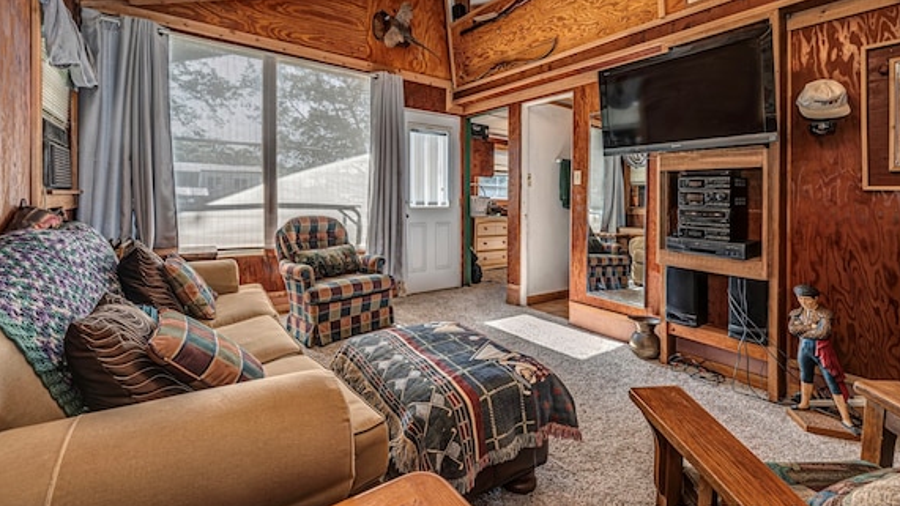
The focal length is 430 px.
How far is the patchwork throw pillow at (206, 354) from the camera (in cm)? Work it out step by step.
Endpoints: (157, 315), (262, 377)
True span ≈ 31.4 cm
Span in the image = sqrt((262 - 157)^2 + (377 - 315)^2) = 122 px
Depth = focal length * true span / span in the image = 430 * 31.4 / 122 = 110.7 cm
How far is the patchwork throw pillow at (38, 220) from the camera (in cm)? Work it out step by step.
Endpoints: (5, 225), (65, 220)
True span ≈ 26.7 cm
Span in the image = sqrt((65 - 5)^2 + (225 - 220)^2) = 60 px
Depth = focal length * true span / span in the image = 430 * 26.7 / 60 = 191.3 cm
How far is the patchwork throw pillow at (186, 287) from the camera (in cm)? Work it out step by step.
Endpoints: (166, 257), (213, 319)
True span ≈ 37.9 cm
Span in the image = sqrt((213 - 166)^2 + (319 - 257)^2) = 78 px
Depth = focal length * true span / span in the image = 430 * 37.9 / 78 = 208.9 cm
